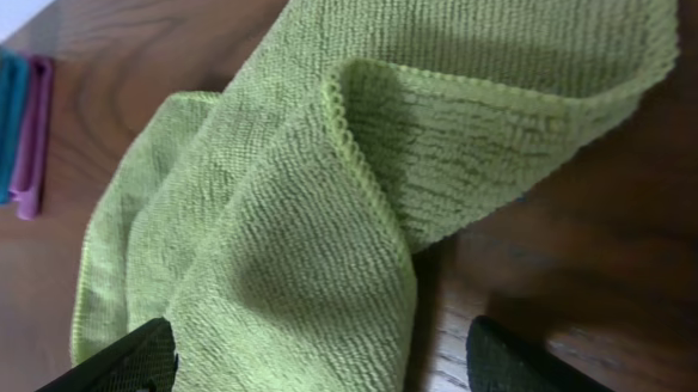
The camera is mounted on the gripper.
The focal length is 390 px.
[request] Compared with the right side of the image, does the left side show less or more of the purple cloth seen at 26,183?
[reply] more
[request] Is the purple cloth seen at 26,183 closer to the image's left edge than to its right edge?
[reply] yes
